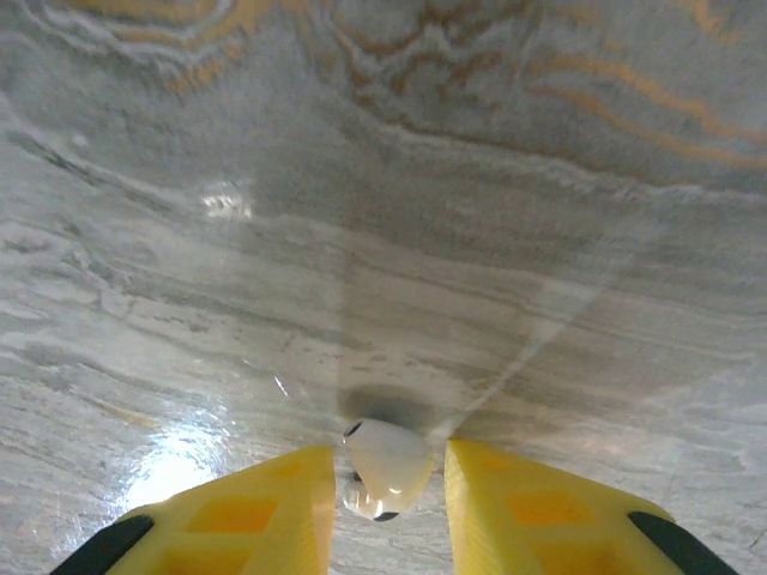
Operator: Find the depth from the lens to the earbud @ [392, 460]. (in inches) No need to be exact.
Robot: The earbud @ [392, 460] is at a depth of 3 in.
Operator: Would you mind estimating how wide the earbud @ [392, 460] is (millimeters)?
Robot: The real width of the earbud @ [392, 460] is roughly 15 mm.
